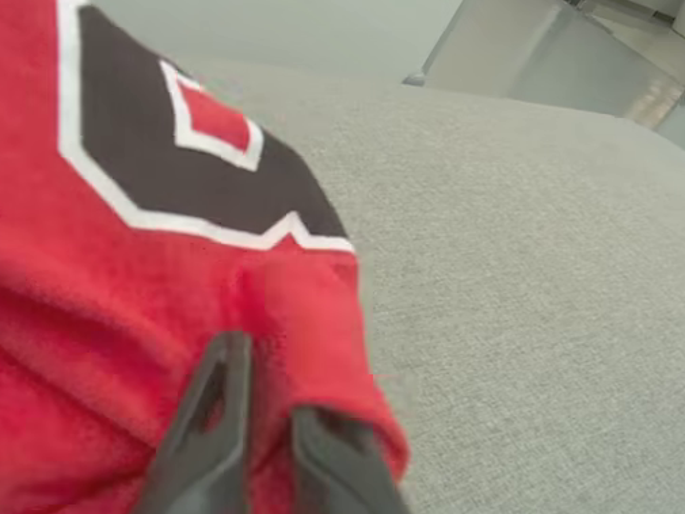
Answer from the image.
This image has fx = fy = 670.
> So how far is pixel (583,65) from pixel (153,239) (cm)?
316.7
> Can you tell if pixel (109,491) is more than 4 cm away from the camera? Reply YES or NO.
YES
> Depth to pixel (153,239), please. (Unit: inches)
4.3
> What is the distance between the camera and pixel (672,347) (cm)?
42.1
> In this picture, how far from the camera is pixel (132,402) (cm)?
9.5
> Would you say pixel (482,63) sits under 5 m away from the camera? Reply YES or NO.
YES
